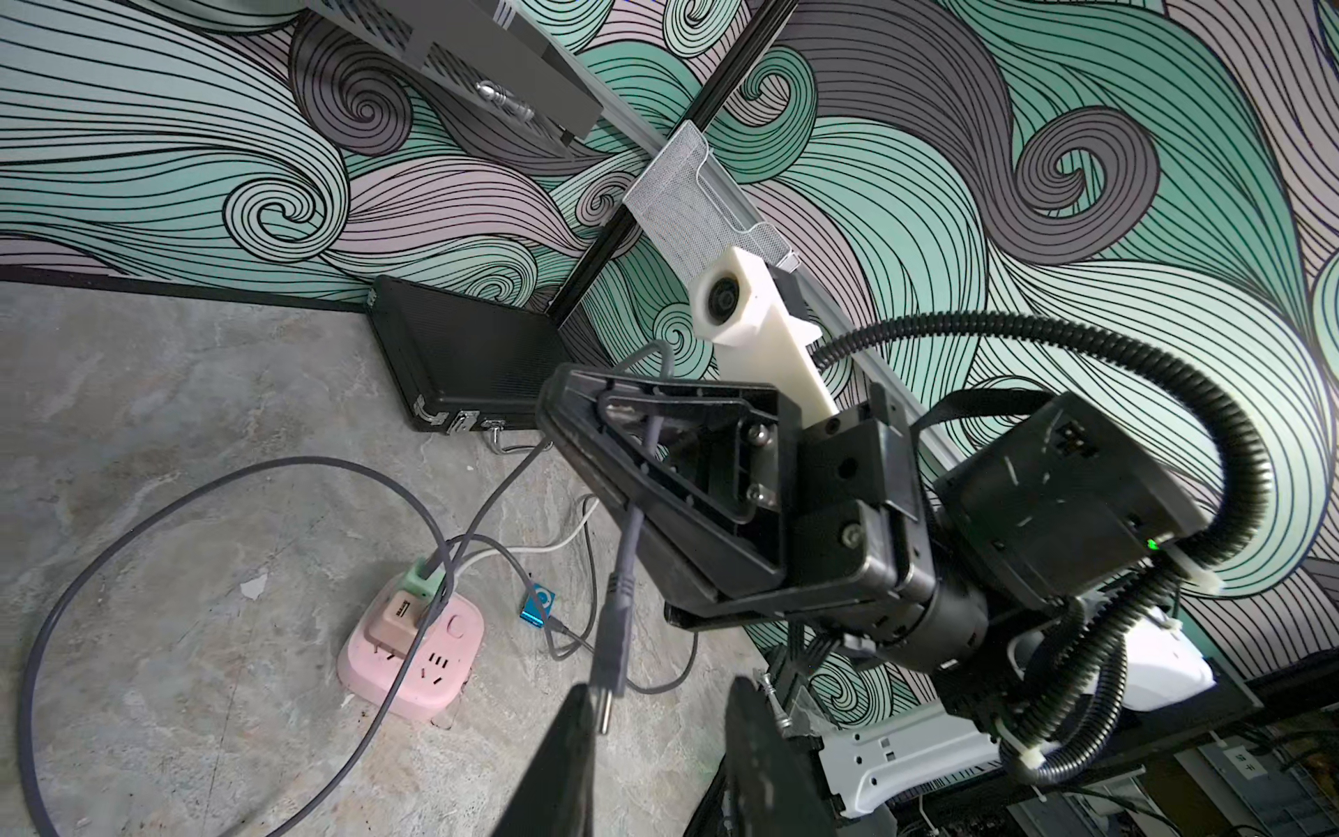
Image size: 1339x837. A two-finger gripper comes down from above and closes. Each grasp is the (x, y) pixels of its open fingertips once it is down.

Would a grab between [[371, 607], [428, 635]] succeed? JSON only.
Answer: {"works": false, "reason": "misses"}

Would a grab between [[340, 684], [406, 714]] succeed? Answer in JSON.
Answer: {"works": false, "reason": "finger_hits_object"}

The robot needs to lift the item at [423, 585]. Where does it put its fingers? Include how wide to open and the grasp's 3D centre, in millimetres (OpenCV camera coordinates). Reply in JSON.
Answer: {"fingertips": [[411, 548], [459, 575]], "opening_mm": 44, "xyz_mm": [-185, 103, 386]}

